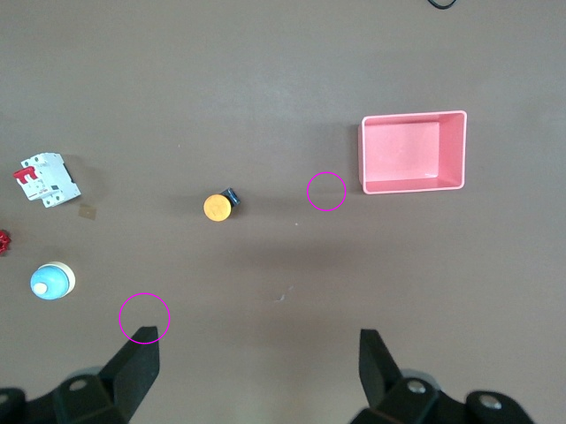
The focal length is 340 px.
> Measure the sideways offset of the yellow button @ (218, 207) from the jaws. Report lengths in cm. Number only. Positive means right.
-8.1
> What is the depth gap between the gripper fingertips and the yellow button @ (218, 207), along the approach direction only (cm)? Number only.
33.3
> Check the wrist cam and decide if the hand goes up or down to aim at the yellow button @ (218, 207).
up
